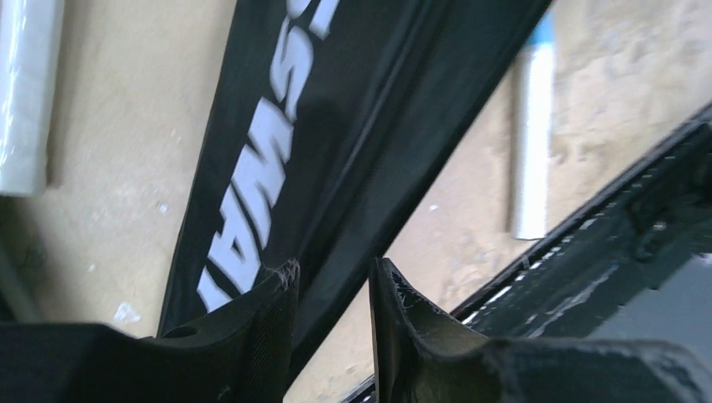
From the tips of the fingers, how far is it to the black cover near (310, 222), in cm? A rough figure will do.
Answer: 13 centimeters
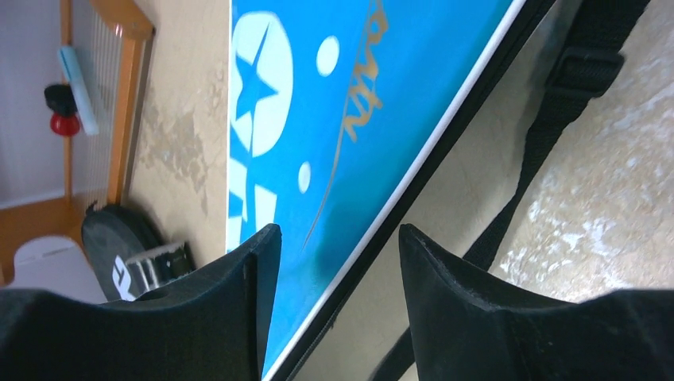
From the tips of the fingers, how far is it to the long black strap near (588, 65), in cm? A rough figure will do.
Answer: 13 centimeters
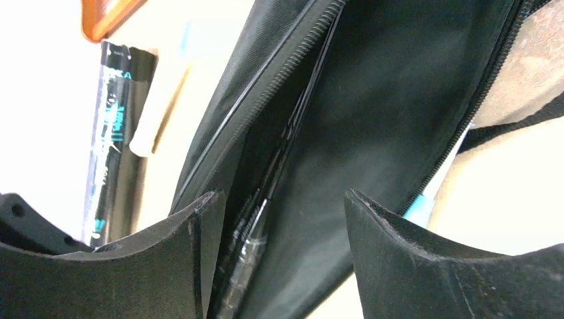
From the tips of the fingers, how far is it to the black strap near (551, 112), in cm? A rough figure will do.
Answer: 15 centimeters
